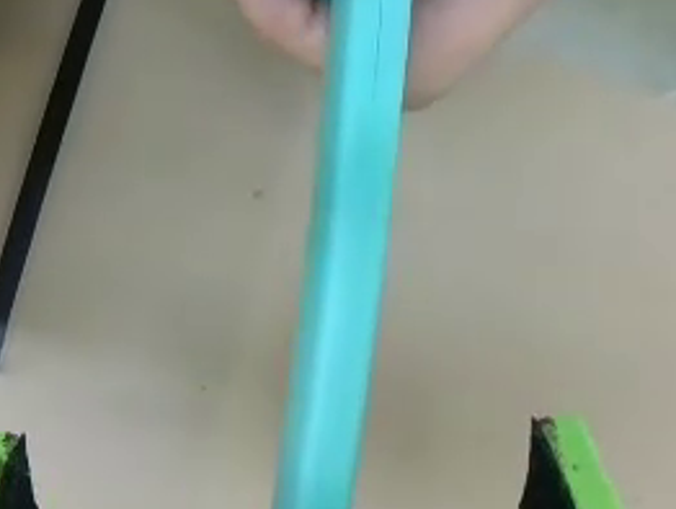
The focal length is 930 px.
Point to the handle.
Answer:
(334, 298)

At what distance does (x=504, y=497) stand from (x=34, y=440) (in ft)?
0.692

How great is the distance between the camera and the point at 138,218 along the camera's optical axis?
0.399m

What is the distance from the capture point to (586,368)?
0.417 m

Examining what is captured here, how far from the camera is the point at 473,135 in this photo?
1.358 feet

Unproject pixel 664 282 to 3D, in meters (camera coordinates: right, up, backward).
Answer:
(0.154, -0.015, -0.422)

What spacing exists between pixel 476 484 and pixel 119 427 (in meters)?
0.160

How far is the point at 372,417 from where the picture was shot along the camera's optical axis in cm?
40.7

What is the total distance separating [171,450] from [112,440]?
0.026 meters

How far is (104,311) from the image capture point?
15.62 inches

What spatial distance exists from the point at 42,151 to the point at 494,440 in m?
0.238

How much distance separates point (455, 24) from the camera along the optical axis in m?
0.142

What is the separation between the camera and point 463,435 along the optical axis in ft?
1.348

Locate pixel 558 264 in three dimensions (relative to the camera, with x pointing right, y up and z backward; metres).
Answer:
(0.100, -0.006, -0.417)

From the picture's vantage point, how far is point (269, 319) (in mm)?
404
